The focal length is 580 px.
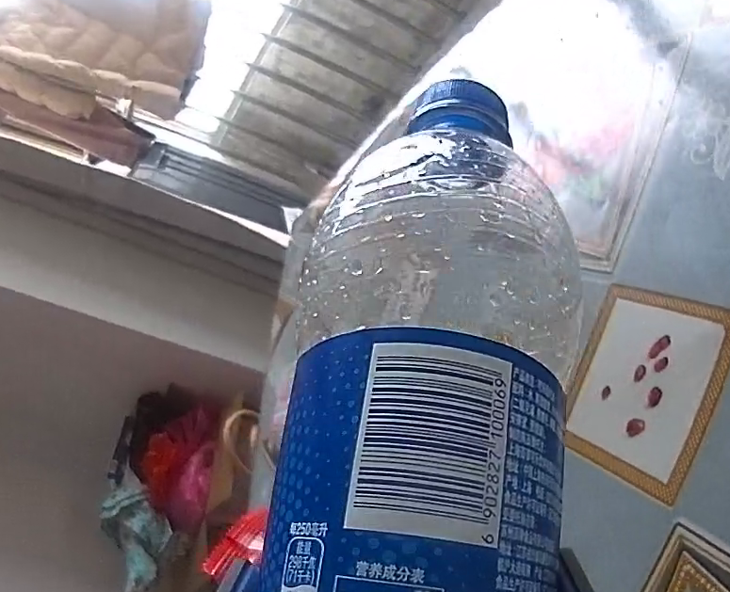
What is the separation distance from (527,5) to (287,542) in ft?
1.42

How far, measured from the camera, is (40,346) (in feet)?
4.06

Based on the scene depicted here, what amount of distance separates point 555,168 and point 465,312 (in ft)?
0.71

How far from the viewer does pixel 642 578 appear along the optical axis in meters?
0.15

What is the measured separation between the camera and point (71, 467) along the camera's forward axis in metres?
1.37

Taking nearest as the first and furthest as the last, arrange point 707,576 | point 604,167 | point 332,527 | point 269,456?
point 332,527, point 707,576, point 604,167, point 269,456

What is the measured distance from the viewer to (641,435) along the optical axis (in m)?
0.18

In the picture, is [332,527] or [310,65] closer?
[332,527]

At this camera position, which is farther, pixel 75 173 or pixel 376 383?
pixel 75 173

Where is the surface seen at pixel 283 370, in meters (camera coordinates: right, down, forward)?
(-0.081, 0.072, 0.570)

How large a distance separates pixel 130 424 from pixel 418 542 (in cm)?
140.8

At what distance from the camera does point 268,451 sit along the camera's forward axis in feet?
1.67

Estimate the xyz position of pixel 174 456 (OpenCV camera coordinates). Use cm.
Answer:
(-44.5, 35.4, 125.0)

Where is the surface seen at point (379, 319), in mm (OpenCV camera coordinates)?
(2, 4, 102)

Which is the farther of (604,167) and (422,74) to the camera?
(422,74)

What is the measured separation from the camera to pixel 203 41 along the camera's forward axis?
5.937ft

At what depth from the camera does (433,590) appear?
0.08 metres

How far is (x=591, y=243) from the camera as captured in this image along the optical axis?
24.3 centimetres

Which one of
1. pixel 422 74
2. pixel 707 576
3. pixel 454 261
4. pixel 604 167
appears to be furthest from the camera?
pixel 422 74

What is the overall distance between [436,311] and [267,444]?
0.45 m

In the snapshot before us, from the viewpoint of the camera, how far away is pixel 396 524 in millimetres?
84

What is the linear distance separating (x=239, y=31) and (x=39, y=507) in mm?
1842
